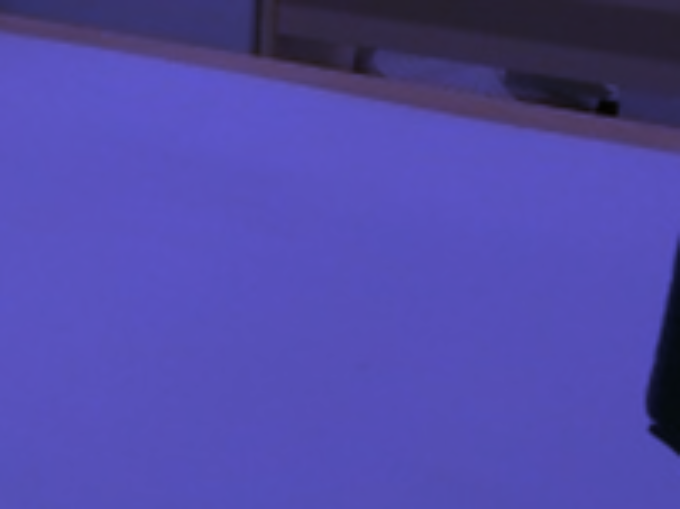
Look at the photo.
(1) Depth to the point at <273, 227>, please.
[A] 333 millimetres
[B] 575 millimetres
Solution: [A]
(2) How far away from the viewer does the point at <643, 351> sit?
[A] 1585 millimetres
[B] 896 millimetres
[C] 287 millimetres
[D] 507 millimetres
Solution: [C]
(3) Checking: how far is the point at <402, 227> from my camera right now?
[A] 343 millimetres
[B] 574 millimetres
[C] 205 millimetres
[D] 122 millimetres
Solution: [A]
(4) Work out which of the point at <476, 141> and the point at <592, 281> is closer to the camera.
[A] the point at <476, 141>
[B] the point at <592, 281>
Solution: [B]
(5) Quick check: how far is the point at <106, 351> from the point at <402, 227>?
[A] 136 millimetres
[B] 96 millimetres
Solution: [A]
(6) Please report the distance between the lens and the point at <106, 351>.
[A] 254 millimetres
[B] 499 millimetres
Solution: [A]
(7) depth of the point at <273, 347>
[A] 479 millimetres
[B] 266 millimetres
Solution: [B]
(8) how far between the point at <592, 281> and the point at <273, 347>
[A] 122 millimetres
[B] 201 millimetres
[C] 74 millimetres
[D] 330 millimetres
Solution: [A]
